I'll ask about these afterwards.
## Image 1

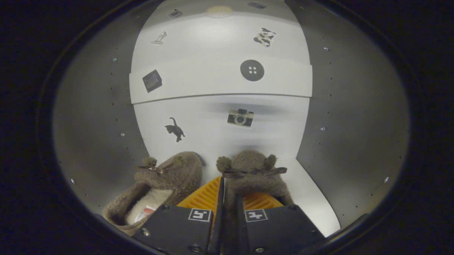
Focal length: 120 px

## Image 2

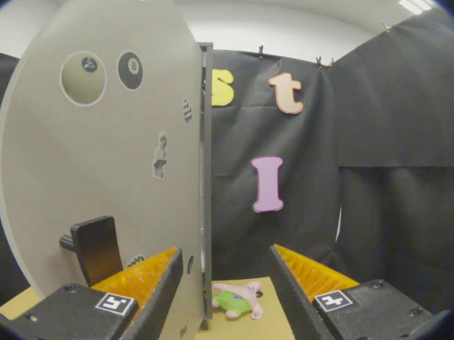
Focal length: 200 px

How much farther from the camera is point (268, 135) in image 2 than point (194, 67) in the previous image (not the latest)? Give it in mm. 797 mm.
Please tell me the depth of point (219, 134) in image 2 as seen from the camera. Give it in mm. 955 mm.
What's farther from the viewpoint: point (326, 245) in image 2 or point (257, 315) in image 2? Point (326, 245) in image 2.
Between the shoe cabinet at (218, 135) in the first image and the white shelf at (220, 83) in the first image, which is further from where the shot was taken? The shoe cabinet.
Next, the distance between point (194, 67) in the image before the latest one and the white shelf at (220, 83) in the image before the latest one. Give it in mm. 53 mm.
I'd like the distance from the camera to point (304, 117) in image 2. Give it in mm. 950 mm.
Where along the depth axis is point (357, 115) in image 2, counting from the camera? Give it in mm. 800 mm.
